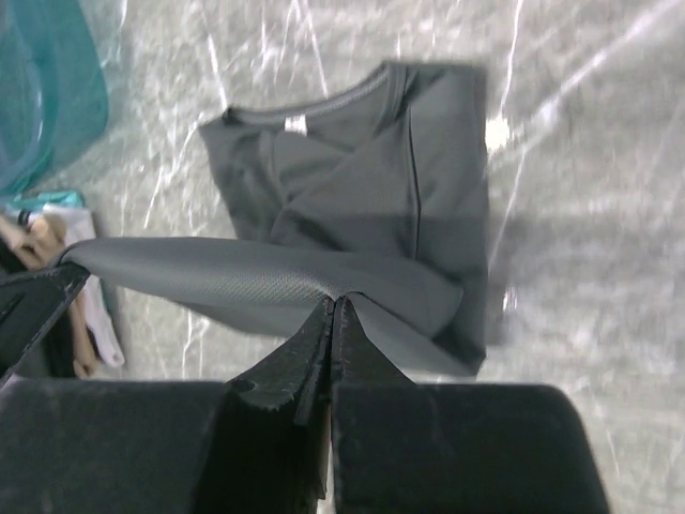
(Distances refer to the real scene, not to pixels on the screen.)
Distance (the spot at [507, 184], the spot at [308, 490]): 23.7 centimeters.
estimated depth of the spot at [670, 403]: 24.7 centimeters.
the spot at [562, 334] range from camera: 27.0 centimeters.
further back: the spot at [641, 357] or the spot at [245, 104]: The spot at [245, 104].
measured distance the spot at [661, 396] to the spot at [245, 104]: 36.9 centimeters.
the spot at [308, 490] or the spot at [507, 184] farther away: The spot at [507, 184].
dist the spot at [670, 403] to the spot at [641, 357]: 3.1 centimeters.
